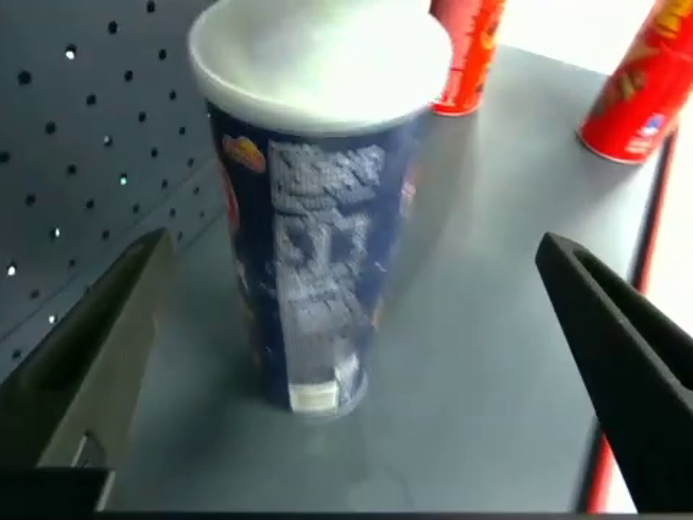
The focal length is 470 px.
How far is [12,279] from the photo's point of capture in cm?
23.3

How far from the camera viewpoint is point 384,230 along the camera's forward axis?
170 millimetres

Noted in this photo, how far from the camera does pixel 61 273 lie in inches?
10.16

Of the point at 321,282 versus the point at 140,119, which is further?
the point at 140,119

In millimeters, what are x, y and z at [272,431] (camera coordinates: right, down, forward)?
(-43, 98, 267)

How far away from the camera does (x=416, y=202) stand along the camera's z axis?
38.7cm

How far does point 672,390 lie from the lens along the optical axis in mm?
81

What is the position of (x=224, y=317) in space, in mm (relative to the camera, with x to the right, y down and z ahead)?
(-82, 38, 312)

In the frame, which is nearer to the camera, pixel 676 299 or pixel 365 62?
pixel 365 62

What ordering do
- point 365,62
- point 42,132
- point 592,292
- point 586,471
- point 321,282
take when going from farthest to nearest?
1. point 586,471
2. point 42,132
3. point 321,282
4. point 365,62
5. point 592,292

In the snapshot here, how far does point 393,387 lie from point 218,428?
4.12 inches

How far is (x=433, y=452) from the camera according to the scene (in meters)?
0.262

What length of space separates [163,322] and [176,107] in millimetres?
137

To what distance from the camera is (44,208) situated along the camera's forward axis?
0.233m

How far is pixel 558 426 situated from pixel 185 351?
0.741 feet

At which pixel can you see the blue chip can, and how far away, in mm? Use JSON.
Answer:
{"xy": [321, 217], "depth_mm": 150}

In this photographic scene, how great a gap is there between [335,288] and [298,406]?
0.364 feet

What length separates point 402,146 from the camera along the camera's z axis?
0.466ft
